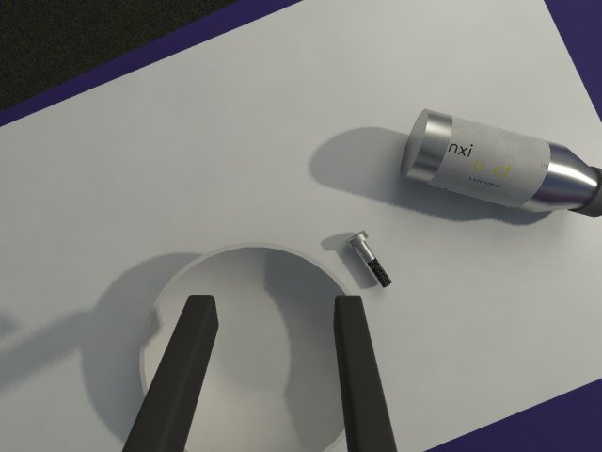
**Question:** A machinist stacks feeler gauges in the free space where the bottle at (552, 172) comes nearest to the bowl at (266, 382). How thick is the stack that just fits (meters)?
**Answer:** Approximately 0.08 m.

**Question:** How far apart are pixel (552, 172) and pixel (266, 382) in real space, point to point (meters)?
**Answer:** Approximately 0.22 m.

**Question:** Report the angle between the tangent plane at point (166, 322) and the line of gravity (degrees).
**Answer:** Approximately 35°.

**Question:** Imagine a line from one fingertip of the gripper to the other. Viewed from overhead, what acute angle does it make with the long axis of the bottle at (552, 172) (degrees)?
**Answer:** Approximately 16°.

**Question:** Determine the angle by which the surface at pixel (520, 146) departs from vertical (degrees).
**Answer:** Approximately 70°.

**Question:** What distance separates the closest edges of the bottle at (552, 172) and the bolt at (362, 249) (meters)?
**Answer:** Approximately 0.04 m.

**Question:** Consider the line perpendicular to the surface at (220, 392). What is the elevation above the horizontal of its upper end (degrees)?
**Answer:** Approximately 58°.

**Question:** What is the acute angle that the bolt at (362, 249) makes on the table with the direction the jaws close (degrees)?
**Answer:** Approximately 57°.

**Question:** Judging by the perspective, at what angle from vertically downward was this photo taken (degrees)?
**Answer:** Approximately 3°.

